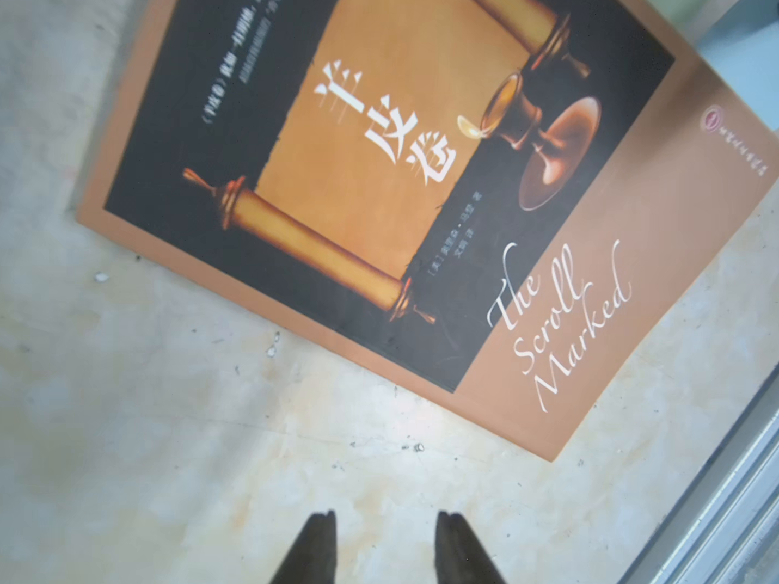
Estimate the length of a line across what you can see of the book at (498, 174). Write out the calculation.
Actual span ≈ 22.1 cm
Endpoints: (150, 0), (698, 274)
Span in the image = sqrt((698 - 150)^2 + (274 - 0)^2) = 613 px
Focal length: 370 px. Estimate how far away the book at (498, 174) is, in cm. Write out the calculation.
Distance = focal length * actual span / span in the image = 370 * 22.1 / 613 = 13.3 cm
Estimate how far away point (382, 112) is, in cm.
12.0
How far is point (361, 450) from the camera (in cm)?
16.0
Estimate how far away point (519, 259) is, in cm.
14.1
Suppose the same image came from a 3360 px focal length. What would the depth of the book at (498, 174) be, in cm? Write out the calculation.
Distance = focal length * actual span / span in the image = 3360 * 22.1 / 613 = 121.1 cm
